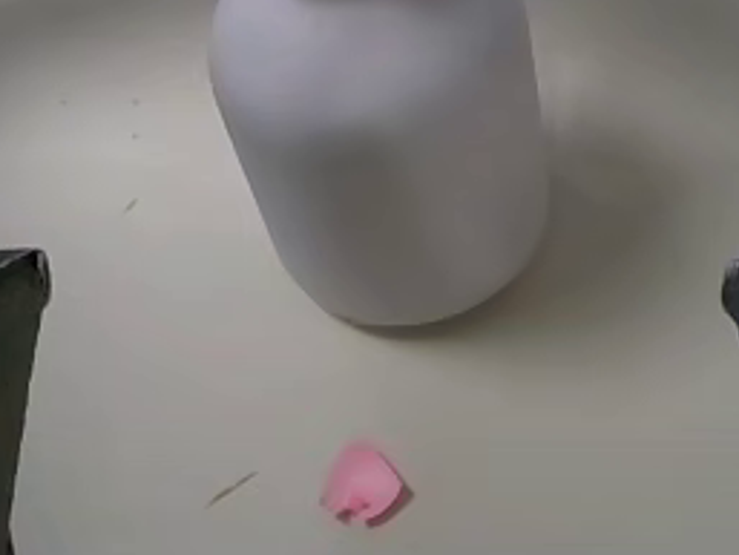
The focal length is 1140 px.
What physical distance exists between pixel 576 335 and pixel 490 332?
2.0 centimetres

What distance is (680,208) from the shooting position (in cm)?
28.8

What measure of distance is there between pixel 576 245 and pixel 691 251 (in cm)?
2.7

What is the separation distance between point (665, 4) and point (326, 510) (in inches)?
6.94

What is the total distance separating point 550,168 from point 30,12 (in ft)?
0.627

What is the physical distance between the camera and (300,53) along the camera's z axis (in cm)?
21.9

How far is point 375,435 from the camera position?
0.871 ft

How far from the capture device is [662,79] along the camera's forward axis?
1.024 ft

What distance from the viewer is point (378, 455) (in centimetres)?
26.1

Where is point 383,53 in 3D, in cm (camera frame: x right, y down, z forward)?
(0.3, -4.3, 21.7)

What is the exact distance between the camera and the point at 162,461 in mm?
269

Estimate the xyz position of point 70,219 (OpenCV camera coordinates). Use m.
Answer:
(-0.085, -0.016, 0.317)

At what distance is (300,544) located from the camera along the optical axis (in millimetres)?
253

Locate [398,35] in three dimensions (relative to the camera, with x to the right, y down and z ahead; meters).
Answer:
(0.005, -0.047, 0.217)

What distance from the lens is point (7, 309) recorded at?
9.5 cm

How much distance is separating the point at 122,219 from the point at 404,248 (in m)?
0.102

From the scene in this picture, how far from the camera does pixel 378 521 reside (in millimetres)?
254

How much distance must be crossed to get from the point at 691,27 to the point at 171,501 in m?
0.192
